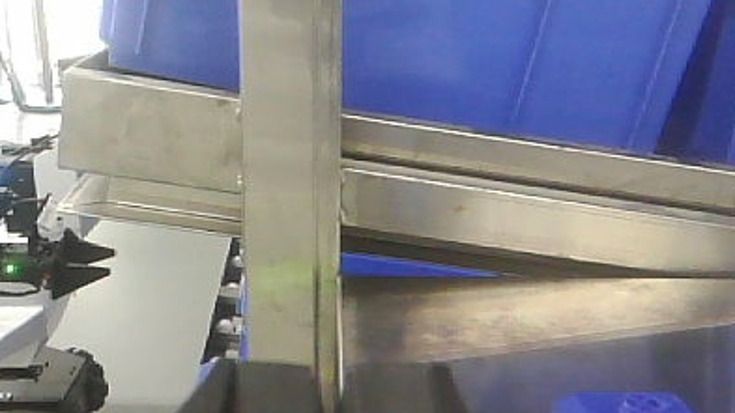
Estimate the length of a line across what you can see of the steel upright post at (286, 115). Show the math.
Real size ≈ 6.1 cm
Endpoints: (240, 115), (339, 115)
Size in the image = 339 − 240 = 99 px
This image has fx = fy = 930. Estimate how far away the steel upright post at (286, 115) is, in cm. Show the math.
Distance from the camera = focal length × real size ÷ size in the image = 930 × 6.1 ÷ 99 = 57.3 cm
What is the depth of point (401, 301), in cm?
58.8
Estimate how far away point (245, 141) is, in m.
0.572
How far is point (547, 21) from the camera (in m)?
0.685
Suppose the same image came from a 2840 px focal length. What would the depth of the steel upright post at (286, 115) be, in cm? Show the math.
Distance from the camera = focal length × real size ÷ size in the image = 2840 × 6.1 ÷ 99 = 175.0 cm
